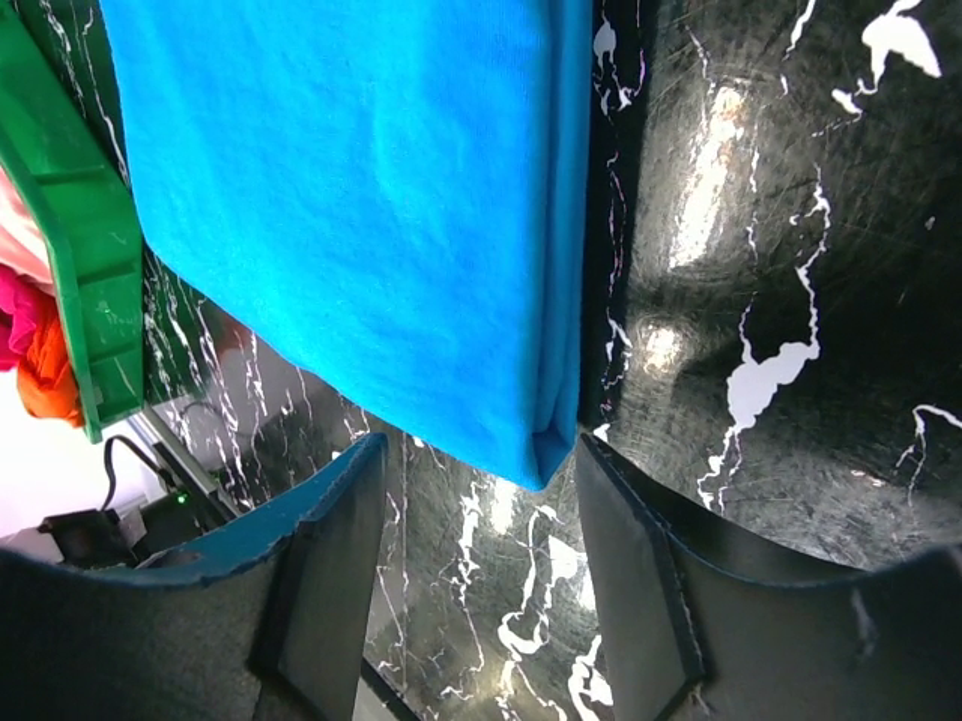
1. From the wrist camera view, how far is the blue cloth at x=358, y=171 from the fingertips?
8.2 centimetres
